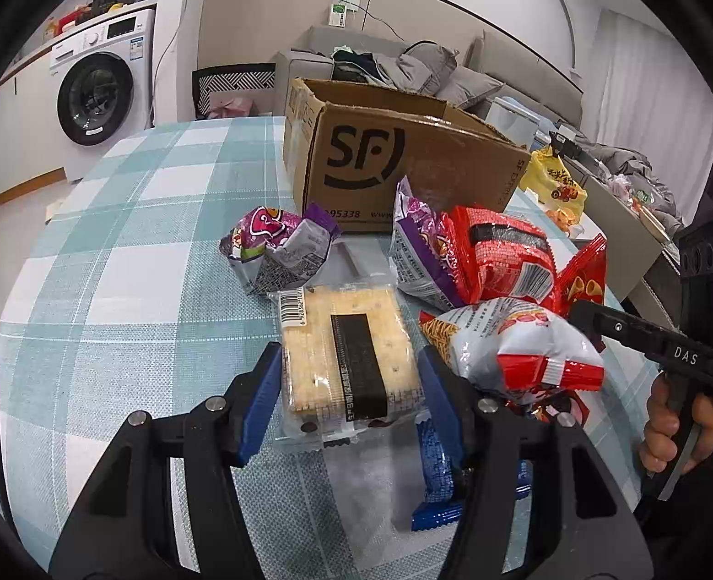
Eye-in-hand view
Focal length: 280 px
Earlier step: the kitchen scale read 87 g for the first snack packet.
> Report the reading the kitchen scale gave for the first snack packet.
The kitchen scale read 87 g for the first snack packet.
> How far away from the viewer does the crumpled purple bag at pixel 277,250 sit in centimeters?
13.7
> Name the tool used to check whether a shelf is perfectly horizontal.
a spirit level
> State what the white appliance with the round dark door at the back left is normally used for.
washing clothes
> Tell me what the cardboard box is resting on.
a checked tablecloth
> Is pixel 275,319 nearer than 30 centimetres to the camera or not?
Yes
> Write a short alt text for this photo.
A black and blue gripper reaches for a clear pack of crackers on a table scattered with snack packets.
